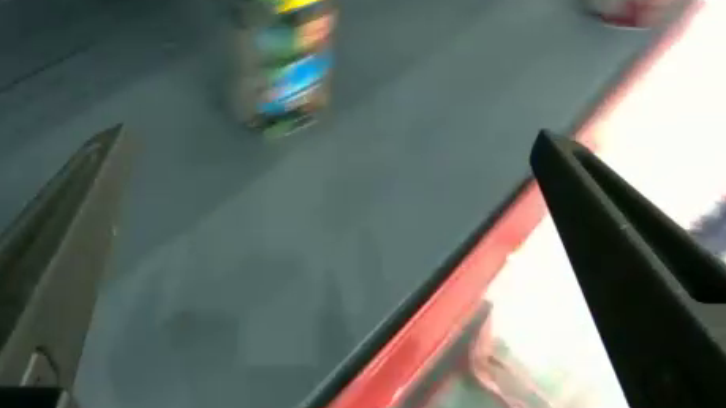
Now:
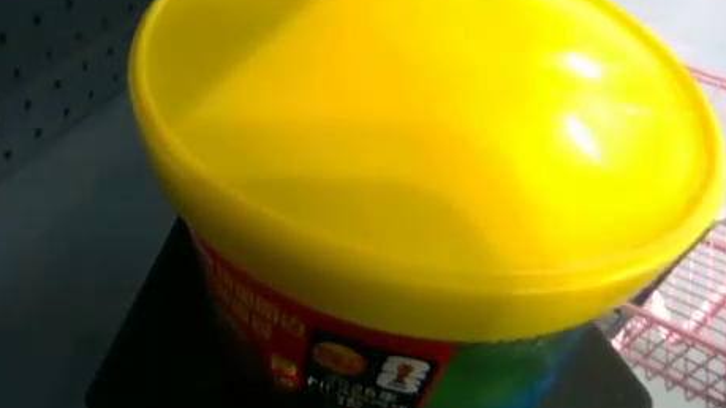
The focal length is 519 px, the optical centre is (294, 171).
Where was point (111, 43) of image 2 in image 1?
out of view
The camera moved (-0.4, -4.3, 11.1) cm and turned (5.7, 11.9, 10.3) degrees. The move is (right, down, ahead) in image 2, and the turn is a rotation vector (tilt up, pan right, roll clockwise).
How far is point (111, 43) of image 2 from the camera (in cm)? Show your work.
Same point in image 1: out of view, so can't triangulate
Depth by eye ≈ 37.2 cm
